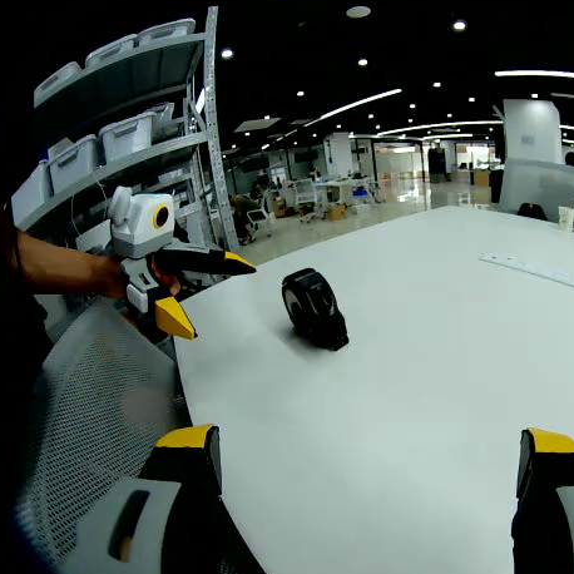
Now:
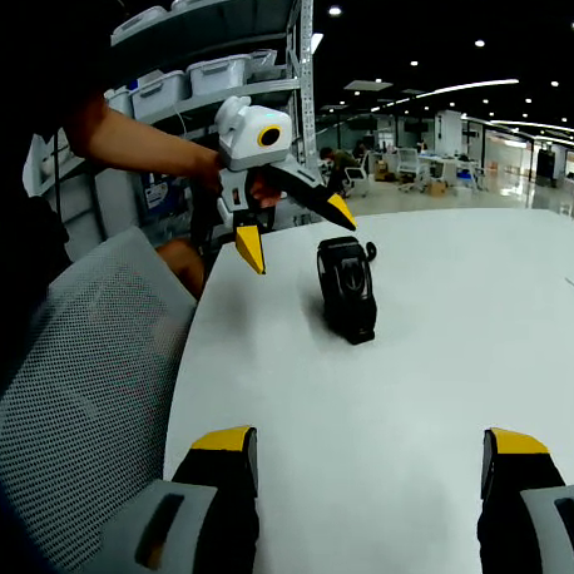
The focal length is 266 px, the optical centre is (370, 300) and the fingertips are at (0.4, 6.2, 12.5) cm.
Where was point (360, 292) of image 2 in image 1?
[329, 309]
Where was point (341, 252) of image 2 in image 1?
[306, 281]
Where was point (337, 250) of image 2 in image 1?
[303, 280]
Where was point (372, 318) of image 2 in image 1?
[343, 327]
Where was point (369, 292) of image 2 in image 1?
[335, 308]
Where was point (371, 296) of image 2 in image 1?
[337, 310]
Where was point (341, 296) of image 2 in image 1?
[317, 315]
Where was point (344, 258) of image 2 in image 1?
[311, 285]
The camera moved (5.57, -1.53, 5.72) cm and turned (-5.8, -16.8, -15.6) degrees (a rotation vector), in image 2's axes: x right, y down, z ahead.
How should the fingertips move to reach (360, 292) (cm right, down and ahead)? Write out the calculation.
Same point in image 1: (329, 309)
Lens distortion: small
With the camera's turn undone = (329, 309) rotated by (5.8, 16.8, 15.6) degrees = (409, 281)
Parallax in x = 409 − 360 = 49 px
Pixels from centre = 409 − 370 = 39 px
Depth = (focal length × move right − pixels from centre × move ahead) / parallax = (266 × 5.57 − 39 × 5.72) / 49 = (1481.62 − 223.08) / 49 = 1258.54 / 49 = 25.7 cm
Right of the camera = (x − centre x) × depth / focal length = (360 − 370) × 25.7 / 266 = -1.0 cm
Down from the camera = (y − centre y) × depth / focal length = (292 − 300) × 25.7 / 266 = -0.8 cm
From the fingertips = (right, down, depth) − fingertips = (-1.0, -0.8, 25.7) − (0.4, 6.2, 12.5) = (-1.4, -7.0, 13.2) cm
Is that point where the fingertips would close? no
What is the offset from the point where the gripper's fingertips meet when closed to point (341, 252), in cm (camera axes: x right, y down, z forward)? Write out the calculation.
Same point in image 1: (306, 281)
Lens distortion: small
With the camera's turn undone = (306, 281) rotated by (5.8, 16.8, 15.6) degrees = (395, 249)
Parallax in x = 395 − 341 = 54 px
Pixels from centre = 395 − 370 = 25 px
Depth = (focal length × move right − pixels from centre × move ahead) / parallax = (266 × 5.57 − 25 × 5.72) / 54 = (1481.62 − 143) / 54 = 1338.62 / 54 = 24.8 cm
Right of the camera ≈ -2.8 cm
Down from the camera ≈ -4.6 cm
From the fingertips = (right, down, depth) − fingertips = (-2.8, -4.6, 24.8) − (0.4, 6.2, 12.5) = (-3.2, -10.8, 12.3) cm
Is that point where the fingertips would close? no
